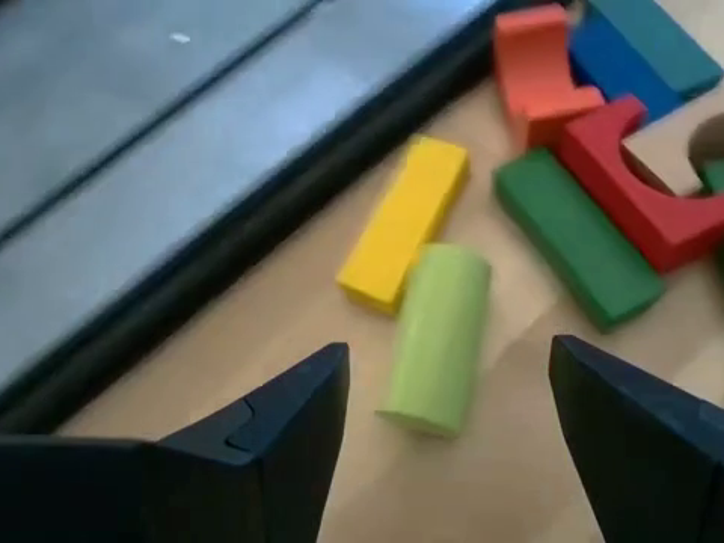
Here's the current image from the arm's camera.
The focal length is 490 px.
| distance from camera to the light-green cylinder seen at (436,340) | 15.8 cm |
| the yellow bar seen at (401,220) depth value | 19.4 cm |
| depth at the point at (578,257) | 17.1 cm |
